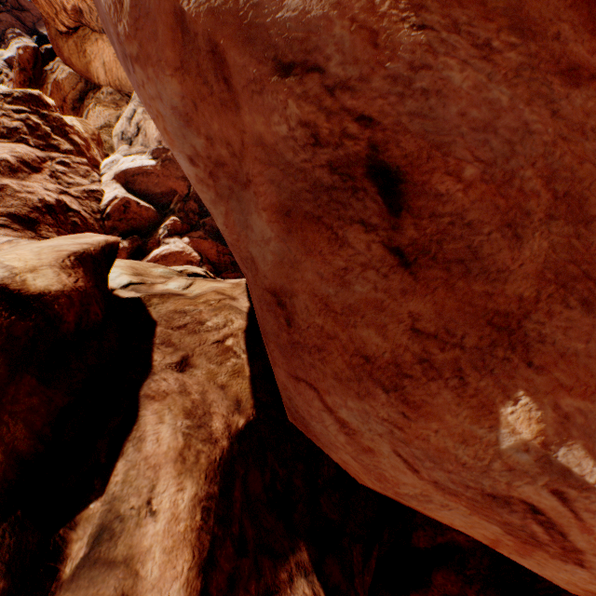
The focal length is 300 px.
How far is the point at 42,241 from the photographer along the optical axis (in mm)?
5883

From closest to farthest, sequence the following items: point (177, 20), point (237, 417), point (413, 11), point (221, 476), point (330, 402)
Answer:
point (413, 11) < point (177, 20) < point (330, 402) < point (221, 476) < point (237, 417)

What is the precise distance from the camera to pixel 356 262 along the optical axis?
3.28 meters

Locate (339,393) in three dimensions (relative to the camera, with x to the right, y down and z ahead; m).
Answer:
(0.52, 1.20, 3.75)

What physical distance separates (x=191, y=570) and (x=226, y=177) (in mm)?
5333

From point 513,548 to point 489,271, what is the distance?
10.5 ft

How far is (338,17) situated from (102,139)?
3828 cm

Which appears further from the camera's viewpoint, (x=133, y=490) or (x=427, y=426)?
(x=133, y=490)

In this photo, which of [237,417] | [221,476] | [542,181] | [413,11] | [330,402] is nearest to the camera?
[413,11]

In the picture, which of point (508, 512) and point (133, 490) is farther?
point (133, 490)

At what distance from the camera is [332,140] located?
2539mm

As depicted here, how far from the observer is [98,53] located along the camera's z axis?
32.0 metres

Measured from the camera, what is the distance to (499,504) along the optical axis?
2994 millimetres

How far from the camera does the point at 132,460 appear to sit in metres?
4.65

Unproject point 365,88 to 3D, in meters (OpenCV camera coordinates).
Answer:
(0.54, -1.67, 2.38)

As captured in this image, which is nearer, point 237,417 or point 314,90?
point 314,90

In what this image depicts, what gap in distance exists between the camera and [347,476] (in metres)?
9.04

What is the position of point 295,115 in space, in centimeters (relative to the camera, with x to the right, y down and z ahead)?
(-2, -157, 256)

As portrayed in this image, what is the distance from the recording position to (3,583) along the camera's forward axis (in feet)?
10.3

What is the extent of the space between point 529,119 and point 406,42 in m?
1.17

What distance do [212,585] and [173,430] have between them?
2153mm

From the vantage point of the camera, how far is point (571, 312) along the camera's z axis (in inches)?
98.9

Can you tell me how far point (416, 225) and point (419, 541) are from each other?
32.8 ft
